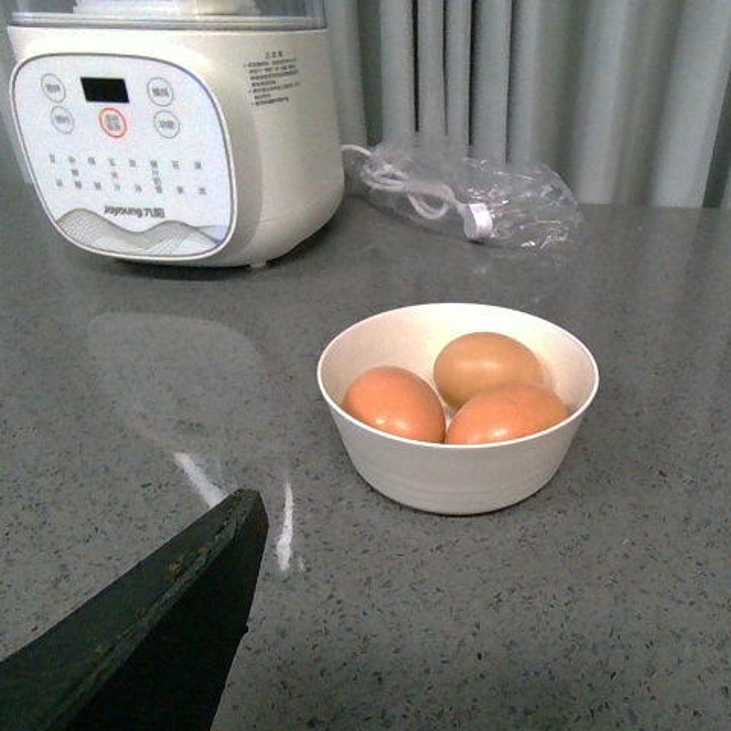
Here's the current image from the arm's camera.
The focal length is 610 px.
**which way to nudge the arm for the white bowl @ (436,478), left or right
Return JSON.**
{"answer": "left"}

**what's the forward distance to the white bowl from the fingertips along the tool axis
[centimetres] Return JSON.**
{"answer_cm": 9.9}

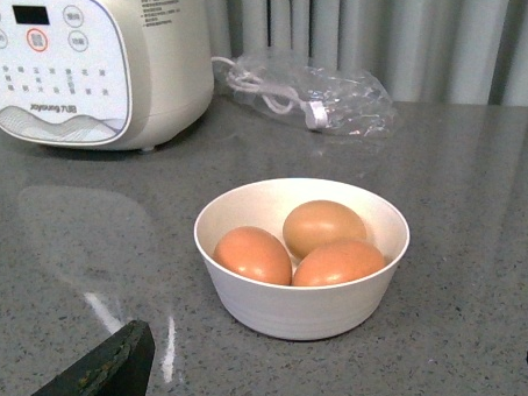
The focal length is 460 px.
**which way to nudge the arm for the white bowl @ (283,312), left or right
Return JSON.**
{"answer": "left"}

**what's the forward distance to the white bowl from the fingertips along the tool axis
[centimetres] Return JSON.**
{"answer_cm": 9.8}

